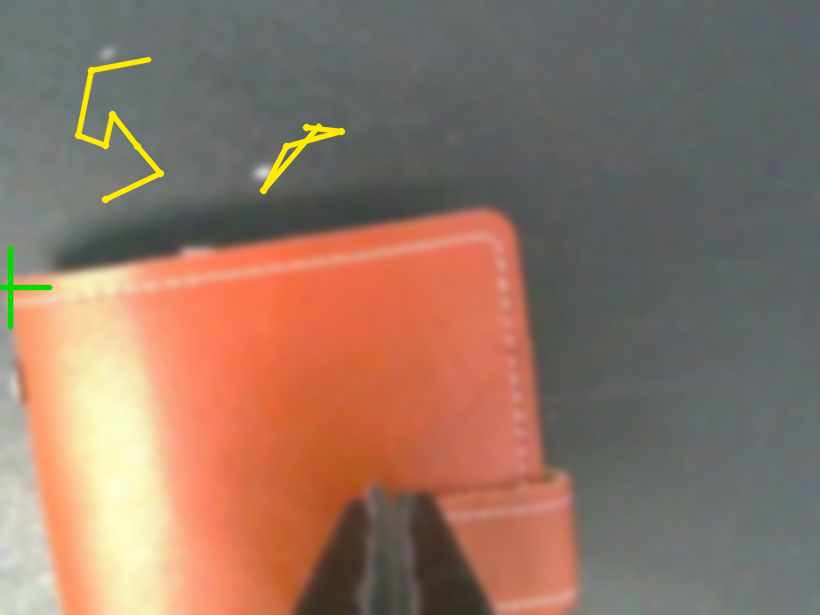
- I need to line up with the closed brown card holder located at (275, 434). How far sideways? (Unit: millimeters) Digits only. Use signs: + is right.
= -16
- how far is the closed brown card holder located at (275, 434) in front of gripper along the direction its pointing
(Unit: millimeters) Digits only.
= 6
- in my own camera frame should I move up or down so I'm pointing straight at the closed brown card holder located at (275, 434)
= up
